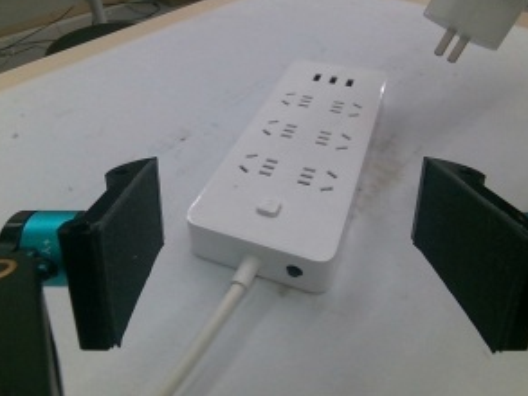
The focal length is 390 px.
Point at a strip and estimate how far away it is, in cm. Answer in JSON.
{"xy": [296, 157], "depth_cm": 25.9}
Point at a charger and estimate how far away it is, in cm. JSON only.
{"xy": [471, 6], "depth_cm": 20.8}
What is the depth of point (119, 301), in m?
0.08
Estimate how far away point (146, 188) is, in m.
0.10
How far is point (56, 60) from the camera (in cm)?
45.3
